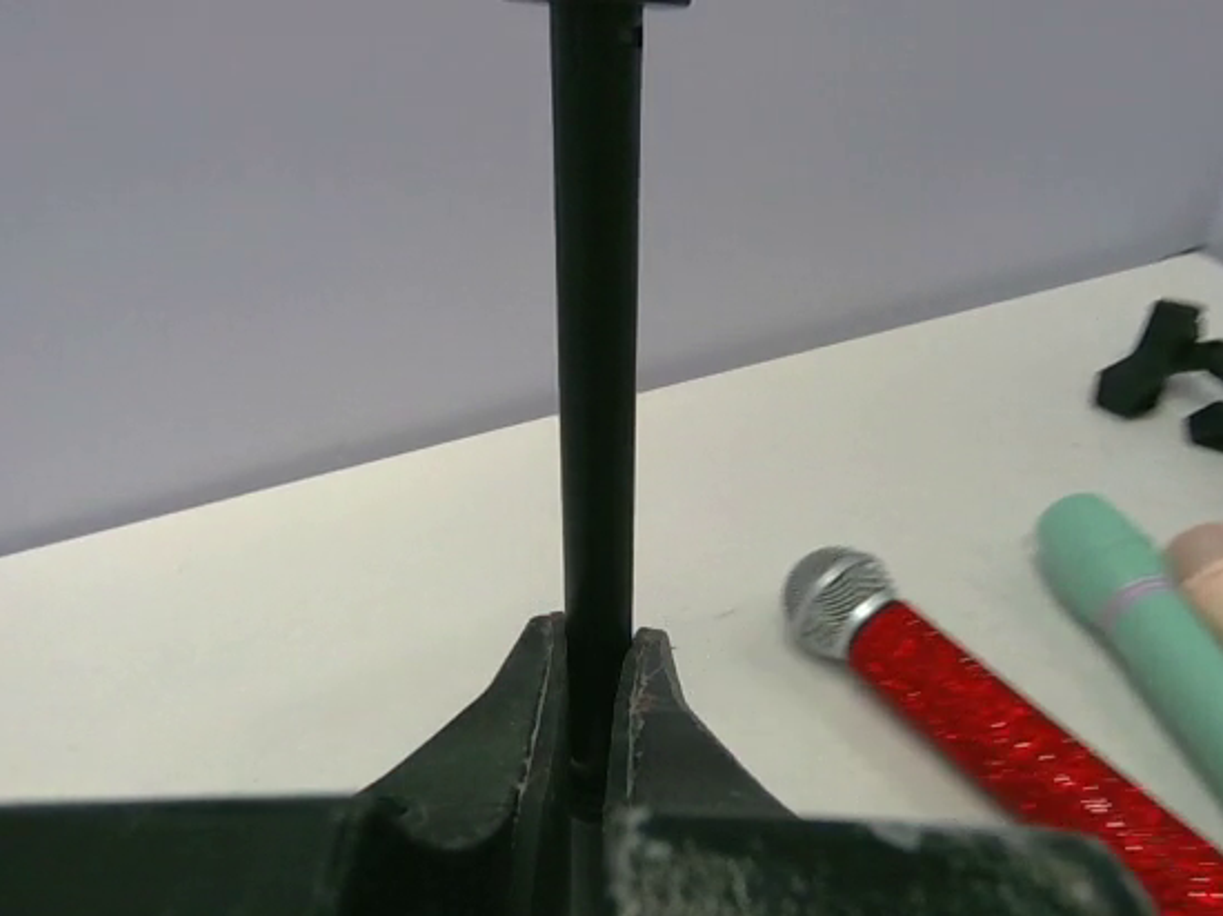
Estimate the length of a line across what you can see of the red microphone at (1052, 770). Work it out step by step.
True span ≈ 3.7 cm
Edges: (1015, 815), (1078, 740)
Apparent span = √((1078 - 1015)² + (815 - 740)²) = 98 px
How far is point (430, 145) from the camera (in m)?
0.454
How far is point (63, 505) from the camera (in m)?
0.499
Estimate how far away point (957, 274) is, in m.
0.650
